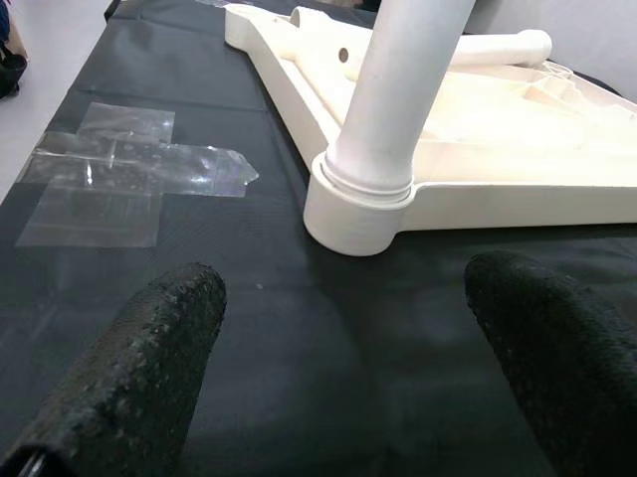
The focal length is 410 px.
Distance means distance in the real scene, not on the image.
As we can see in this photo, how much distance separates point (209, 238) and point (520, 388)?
0.16m

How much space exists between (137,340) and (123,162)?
0.20 meters

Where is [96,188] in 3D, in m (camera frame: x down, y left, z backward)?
(-0.026, 0.121, -0.213)

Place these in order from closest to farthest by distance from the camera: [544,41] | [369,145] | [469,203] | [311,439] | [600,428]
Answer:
[600,428]
[311,439]
[369,145]
[469,203]
[544,41]

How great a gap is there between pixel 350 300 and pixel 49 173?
0.17 m

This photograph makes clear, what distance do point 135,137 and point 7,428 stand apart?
0.19m

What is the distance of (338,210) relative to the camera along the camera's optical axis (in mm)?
199

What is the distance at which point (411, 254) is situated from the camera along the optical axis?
0.756 ft

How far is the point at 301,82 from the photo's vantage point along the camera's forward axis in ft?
1.02

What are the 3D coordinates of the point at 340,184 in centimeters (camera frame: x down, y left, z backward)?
(-2.6, -0.8, -19.5)

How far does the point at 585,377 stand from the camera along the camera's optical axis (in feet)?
0.21

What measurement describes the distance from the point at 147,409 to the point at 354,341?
123 millimetres

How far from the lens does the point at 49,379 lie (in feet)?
0.45

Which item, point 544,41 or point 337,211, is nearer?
point 337,211

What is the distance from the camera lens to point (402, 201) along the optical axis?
200 millimetres

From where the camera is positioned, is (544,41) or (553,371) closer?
(553,371)

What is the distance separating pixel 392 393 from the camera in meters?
0.16

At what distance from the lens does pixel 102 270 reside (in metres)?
0.17

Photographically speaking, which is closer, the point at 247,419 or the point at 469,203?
the point at 247,419

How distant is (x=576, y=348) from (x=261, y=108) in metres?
0.32

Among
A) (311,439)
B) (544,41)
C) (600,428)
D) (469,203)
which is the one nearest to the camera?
(600,428)

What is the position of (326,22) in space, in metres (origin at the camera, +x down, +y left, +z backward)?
(-0.221, -0.003, -0.409)

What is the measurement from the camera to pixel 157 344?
0.07 metres
